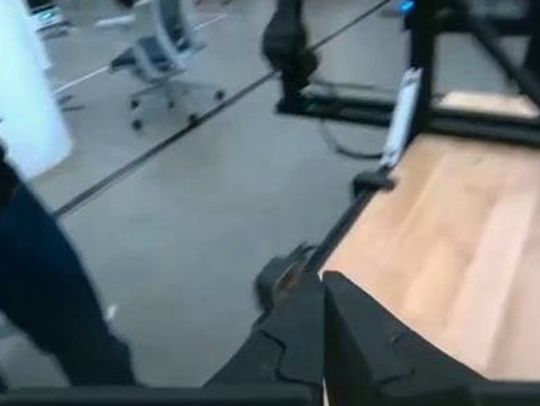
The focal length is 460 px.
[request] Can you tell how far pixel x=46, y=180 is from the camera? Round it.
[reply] About 2.7m from the camera.
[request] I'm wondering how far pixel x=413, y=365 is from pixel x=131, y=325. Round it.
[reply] About 1.7m, straight-line.
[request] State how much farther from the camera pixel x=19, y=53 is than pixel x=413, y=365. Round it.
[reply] Pixel x=19, y=53 is farther by 2.4m.
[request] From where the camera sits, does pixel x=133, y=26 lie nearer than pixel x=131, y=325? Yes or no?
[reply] No.
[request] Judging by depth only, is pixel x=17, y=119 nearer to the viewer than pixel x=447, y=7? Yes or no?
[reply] No.
